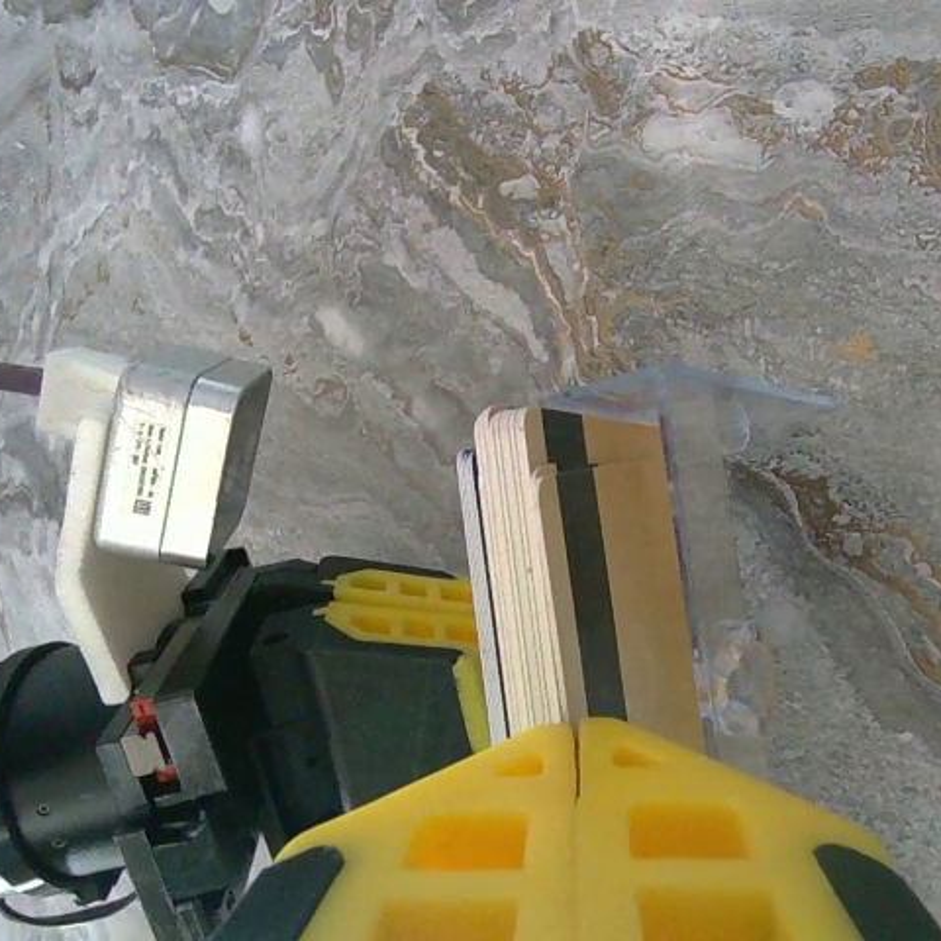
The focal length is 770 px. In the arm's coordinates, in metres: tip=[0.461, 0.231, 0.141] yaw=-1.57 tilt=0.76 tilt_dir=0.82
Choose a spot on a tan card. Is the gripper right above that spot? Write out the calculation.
Tan card: pixel (636, 589)
Spot straight below the gripper: (675, 712)
Offset right in the picture ≈ -0.005 m
Offset up in the picture ≈ 0.019 m
Picture right, in the arm's axes = (cos(yaw), sin(yaw)) = (cos(-1.57), sin(-1.57)) = (0.001, -1.000)
Picture up, in the arm's axes = (-sin(yaw), cos(yaw)) = (1.000, 0.001)
Move = offset right × picture right + offset up × picture up = -0.005 × (0.001, -1.000) + 0.019 × (1.000, 0.001) = (0.019, 0.005) m
Goal = tip + move = (0.461, 0.231) + (0.019, 0.005) = (0.480, 0.236) m
Distance to move = √(0.019² + 0.005²) = 0.01965 m
Lined up (within 0.02 m)? 0.01965 < 0.02, so yes
